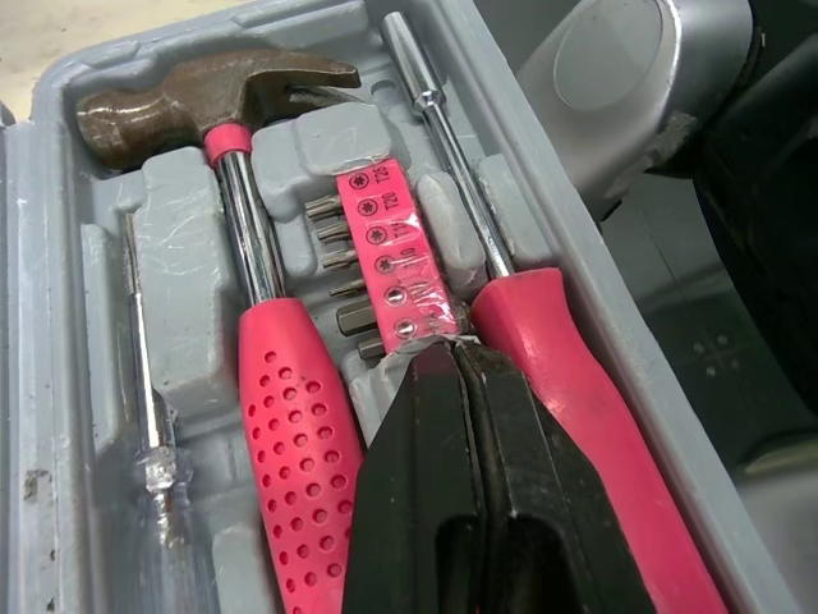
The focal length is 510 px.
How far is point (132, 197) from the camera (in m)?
0.126
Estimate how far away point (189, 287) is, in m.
0.109
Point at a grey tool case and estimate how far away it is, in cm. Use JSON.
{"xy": [32, 383], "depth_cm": 9.9}
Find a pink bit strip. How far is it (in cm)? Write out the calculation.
Position in the image: (380, 243)
Edge pixels: (361, 264), (428, 244)
Size in the image = √((428 - 361)² + (264 - 244)²) = 70 px
Real size ≈ 1.5 cm
Distance = focal length · real size / size in the image = 510 · 1.5 / 70 = 10.9 cm
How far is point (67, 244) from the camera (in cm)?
11.2
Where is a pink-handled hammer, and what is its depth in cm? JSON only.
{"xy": [261, 274], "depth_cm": 11.2}
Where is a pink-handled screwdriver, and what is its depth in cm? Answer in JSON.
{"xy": [564, 395], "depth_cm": 9.1}
